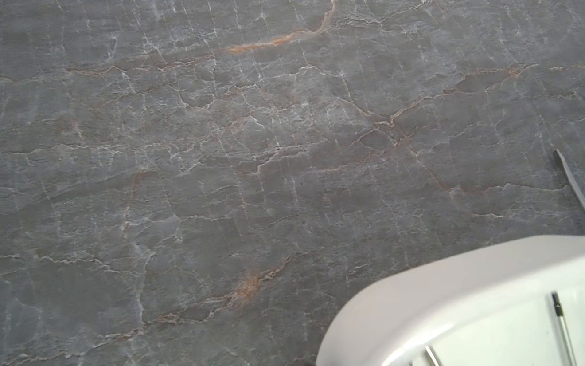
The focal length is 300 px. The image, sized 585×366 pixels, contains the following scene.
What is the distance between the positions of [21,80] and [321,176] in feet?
0.709

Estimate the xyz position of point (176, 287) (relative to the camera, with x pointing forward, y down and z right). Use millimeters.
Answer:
(185, 60, -70)

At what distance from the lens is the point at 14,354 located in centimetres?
17.2

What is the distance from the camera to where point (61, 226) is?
0.197 meters

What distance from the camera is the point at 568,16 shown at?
0.271m

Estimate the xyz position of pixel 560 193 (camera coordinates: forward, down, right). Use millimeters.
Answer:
(210, 8, 205)

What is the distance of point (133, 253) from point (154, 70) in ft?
0.410

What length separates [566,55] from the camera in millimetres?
256

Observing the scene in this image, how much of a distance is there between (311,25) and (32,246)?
0.241 metres

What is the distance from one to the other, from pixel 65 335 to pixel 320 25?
26.5 cm

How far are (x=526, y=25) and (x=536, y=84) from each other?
61 millimetres

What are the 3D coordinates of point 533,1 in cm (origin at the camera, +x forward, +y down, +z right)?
(27.5, -16.0, 22.9)

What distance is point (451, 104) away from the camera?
9.21 inches

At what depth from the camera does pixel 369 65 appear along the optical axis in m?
0.244

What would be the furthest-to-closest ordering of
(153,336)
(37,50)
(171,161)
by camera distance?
1. (37,50)
2. (171,161)
3. (153,336)

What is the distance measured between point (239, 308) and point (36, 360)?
0.111m

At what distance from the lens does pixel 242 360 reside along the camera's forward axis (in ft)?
0.560

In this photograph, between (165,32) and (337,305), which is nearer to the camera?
(337,305)

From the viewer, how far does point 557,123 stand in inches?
9.09

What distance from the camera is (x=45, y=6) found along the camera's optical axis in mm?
252

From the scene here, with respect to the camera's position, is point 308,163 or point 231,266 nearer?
point 231,266

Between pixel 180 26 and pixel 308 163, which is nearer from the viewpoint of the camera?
pixel 308 163

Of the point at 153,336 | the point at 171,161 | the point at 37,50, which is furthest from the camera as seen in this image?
the point at 37,50
